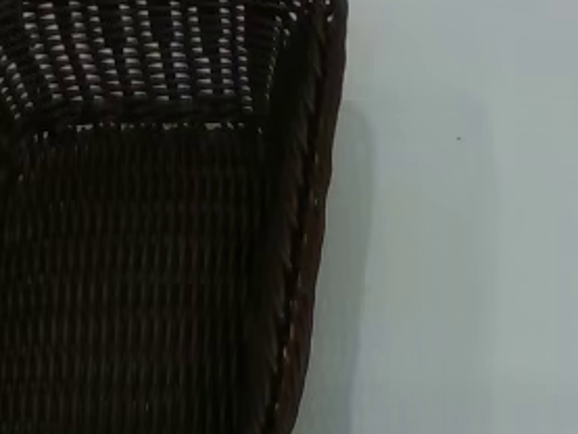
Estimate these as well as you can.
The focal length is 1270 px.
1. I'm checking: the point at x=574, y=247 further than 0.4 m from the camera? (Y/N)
Y.
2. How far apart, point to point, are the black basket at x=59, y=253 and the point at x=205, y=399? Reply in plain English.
approx 0.114 m
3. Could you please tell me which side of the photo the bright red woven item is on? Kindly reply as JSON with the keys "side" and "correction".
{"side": "left", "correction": "The woven item is dark brown, not bright red."}
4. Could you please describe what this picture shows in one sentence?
A dark brown woven basket, seemingly empty, sits on a plain, pale surface and is seen from above.
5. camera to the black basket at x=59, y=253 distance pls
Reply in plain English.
0.621 m or so.
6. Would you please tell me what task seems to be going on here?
The camera is looking down into a woven basket, perhaps to put something in it or move it, but the exact task isn't clear.
